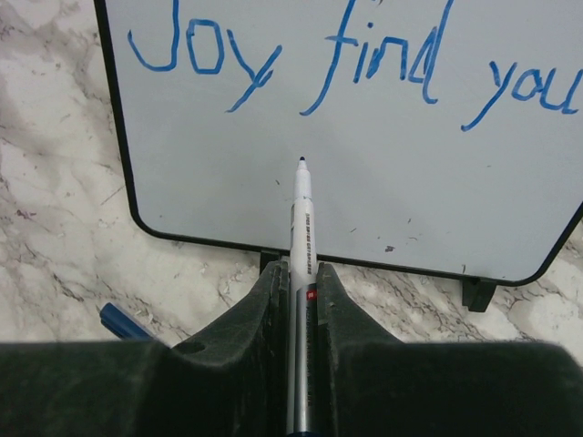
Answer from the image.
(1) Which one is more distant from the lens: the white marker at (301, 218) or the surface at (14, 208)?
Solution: The surface at (14, 208)
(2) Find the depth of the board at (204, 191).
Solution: Approximately 266 millimeters
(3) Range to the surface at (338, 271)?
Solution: Approximately 309 millimeters
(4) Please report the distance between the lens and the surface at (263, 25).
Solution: Approximately 206 millimeters
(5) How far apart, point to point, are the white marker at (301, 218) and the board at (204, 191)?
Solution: Approximately 124 millimeters
